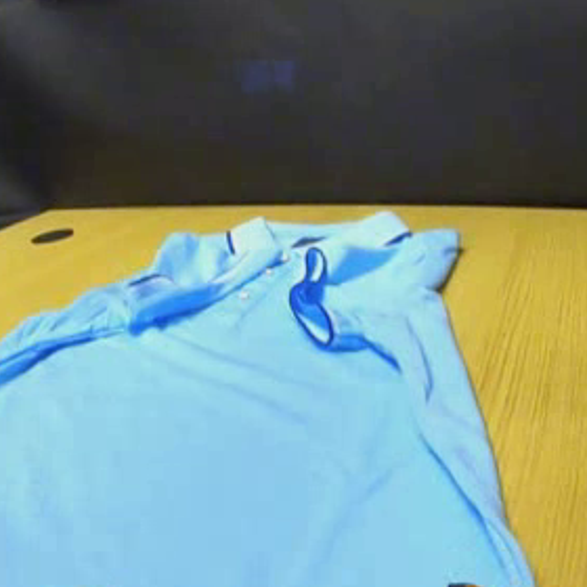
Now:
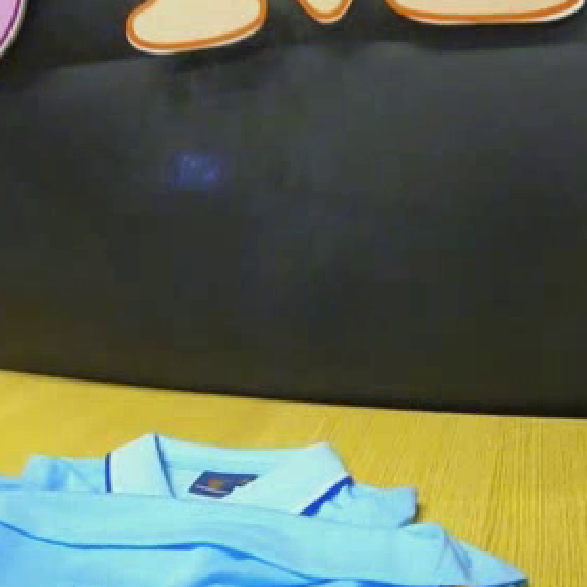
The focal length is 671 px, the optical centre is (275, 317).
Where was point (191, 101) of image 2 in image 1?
out of view
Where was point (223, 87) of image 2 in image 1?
out of view
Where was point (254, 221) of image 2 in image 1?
[330, 69]
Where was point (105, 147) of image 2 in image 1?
[214, 22]
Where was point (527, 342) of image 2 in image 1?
[541, 154]
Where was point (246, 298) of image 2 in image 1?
[326, 128]
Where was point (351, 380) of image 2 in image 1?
[409, 189]
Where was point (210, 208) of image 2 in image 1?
[297, 62]
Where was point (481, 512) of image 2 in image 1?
[503, 253]
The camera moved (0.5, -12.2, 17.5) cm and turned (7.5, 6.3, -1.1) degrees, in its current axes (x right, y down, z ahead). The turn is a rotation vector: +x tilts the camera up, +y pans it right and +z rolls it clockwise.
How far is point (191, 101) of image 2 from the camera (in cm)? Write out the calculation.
In image 1: out of view, so can't triangulate
Depth by eye ≈ 51.1 cm
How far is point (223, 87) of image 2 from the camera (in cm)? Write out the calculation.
In image 1: out of view, so can't triangulate
Depth by eye ≈ 50.2 cm
